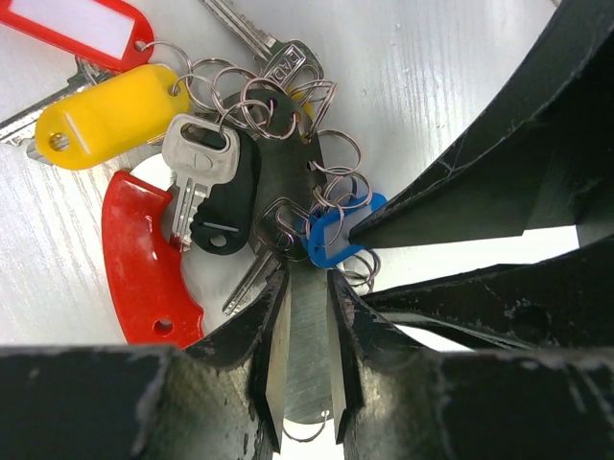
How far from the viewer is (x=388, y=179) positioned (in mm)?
165

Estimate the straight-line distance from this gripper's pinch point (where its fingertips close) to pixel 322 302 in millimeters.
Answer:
18

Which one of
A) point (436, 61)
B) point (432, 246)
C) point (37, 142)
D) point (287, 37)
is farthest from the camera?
point (432, 246)

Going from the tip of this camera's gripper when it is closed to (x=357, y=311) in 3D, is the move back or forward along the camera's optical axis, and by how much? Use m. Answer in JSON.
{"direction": "back", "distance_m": 0.051}

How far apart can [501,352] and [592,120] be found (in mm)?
66

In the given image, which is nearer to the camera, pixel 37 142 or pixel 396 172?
pixel 37 142

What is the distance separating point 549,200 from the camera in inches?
4.16

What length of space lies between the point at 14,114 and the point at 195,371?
12.0 cm

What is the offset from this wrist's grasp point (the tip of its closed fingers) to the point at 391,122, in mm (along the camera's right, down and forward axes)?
(36, -65, 10)

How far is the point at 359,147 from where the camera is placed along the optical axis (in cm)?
15.3

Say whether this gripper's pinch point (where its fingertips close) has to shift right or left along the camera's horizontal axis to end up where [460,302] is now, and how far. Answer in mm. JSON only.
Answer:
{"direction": "right", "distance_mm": 38}

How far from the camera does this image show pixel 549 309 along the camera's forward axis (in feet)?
0.22

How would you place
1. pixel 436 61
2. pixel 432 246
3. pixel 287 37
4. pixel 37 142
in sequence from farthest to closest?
pixel 432 246
pixel 436 61
pixel 287 37
pixel 37 142

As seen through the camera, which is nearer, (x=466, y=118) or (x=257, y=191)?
(x=257, y=191)

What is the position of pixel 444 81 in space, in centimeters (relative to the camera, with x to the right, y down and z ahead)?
(5.8, -6.5, 16.4)

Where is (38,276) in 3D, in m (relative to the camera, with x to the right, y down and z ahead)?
(-0.093, 0.016, 0.126)

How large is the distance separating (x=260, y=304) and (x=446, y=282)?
0.05 meters

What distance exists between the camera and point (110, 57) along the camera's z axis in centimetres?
11.4

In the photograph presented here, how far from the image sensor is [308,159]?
137 millimetres

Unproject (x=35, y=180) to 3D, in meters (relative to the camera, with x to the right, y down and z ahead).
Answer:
(-0.090, -0.016, 0.119)

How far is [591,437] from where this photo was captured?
1.14 inches

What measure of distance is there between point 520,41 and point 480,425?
0.642ft

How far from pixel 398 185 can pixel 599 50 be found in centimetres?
10.7

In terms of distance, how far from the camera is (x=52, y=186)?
0.12m

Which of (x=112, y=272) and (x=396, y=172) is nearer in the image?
(x=112, y=272)

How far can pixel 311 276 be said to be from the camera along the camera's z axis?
0.15 meters

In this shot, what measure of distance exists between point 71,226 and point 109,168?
0.94 inches
